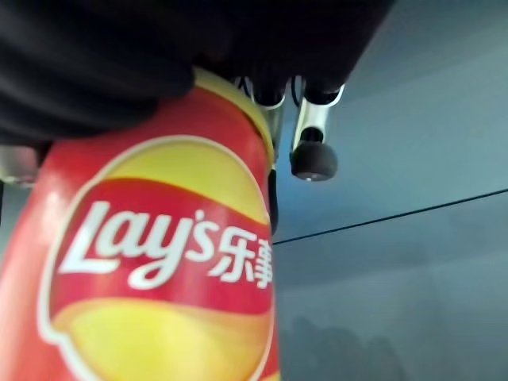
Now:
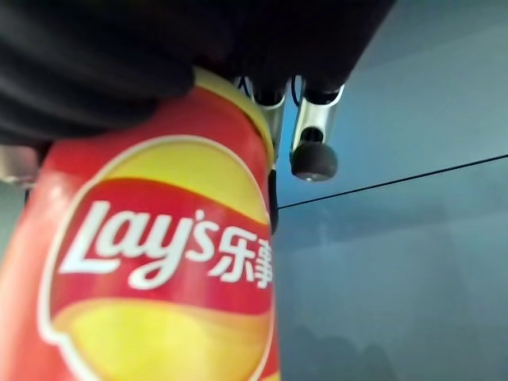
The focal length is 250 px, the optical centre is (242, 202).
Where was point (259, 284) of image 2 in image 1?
on the gripper
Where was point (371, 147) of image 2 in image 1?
[351, 185]
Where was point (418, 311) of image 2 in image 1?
[409, 365]
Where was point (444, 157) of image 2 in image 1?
[425, 197]
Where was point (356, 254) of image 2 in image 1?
[342, 300]
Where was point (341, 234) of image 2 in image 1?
[325, 278]
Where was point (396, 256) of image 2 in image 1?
[383, 303]
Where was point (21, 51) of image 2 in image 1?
on the gripper
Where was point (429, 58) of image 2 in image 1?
[405, 95]
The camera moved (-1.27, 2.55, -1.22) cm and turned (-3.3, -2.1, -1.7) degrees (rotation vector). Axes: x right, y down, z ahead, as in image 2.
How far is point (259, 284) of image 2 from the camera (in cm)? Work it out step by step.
Same point in image 1: it moves with the camera, so can't triangulate
Depth by eye ≈ 6.1 cm
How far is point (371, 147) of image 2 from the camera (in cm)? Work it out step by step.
Same point in image 1: (351, 185)
Lens distortion: small
Corrected for the turn = (351, 185) rotated by (3.3, 2.1, 1.7) degrees = (363, 174)
Disparity in y = 174 - 147 = 27 px
Pixels from centre = 174 - 202 = -28 px
Depth = (focal length · move down - pixels from centre · move ahead) / disparity = (250 · 2.55 - (-28) · (-1.22)) / 27 = (637.5 - 34.16) / 27 = 603.34 / 27 = 22.3 cm
